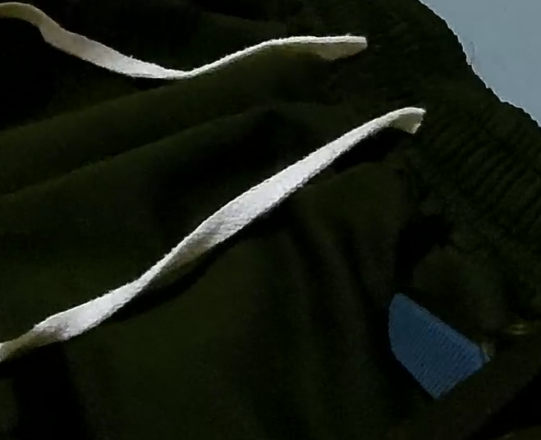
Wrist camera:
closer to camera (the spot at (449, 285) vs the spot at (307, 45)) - the spot at (449, 285)
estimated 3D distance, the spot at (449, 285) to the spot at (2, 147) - 15.2 cm
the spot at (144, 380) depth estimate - 15.2 cm
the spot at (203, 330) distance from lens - 15.9 cm
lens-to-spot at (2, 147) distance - 19.8 cm
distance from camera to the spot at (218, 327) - 15.9 cm
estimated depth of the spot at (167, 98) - 20.2 cm
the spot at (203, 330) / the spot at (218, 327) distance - 0.4 cm
